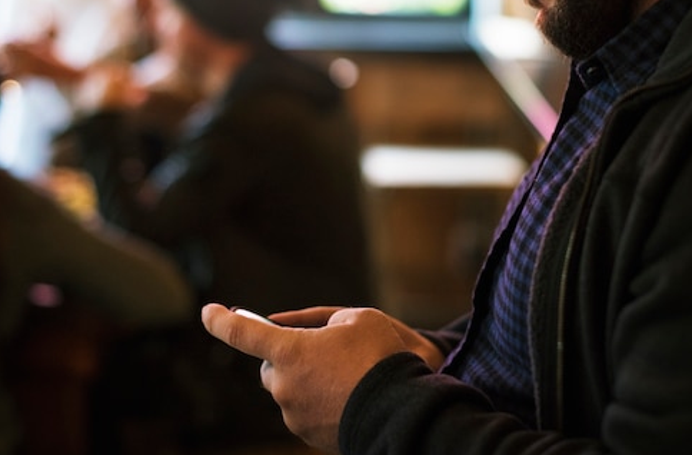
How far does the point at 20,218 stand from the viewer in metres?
2.23

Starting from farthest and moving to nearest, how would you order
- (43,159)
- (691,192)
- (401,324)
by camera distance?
1. (43,159)
2. (401,324)
3. (691,192)

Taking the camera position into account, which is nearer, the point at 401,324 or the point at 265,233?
the point at 401,324

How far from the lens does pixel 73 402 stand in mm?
2517

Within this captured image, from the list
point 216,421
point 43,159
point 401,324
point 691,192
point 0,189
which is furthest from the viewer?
point 43,159

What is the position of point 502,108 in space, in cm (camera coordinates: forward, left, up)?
(592, -73, 56)

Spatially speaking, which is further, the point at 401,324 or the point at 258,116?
the point at 258,116

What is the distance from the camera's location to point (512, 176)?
5.50 m

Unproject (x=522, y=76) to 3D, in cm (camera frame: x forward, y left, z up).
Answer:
(426, -59, 51)

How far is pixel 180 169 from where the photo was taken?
289cm

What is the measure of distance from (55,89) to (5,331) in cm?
260

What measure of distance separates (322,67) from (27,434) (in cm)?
114

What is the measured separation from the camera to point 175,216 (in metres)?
2.86

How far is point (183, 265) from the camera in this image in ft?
9.61

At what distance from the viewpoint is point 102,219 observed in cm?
299

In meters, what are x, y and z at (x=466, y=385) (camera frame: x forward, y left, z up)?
(0.93, -0.09, -0.12)

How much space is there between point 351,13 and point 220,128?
3.44 m

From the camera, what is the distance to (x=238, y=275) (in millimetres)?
2755

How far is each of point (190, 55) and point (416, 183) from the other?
2.49 m

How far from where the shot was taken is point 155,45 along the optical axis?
4557mm

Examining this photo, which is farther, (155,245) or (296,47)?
(296,47)

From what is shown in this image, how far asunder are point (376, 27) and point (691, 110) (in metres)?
5.46

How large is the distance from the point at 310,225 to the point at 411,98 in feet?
10.5
